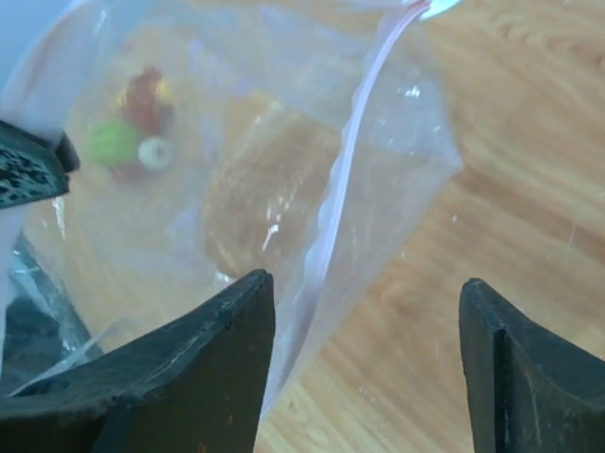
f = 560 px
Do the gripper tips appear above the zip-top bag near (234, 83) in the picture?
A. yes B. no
B.
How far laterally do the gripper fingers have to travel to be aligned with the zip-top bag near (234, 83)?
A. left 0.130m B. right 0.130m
A.
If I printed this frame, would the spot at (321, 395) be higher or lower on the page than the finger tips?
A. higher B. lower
B.
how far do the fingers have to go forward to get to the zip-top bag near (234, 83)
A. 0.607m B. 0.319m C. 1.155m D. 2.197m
B.
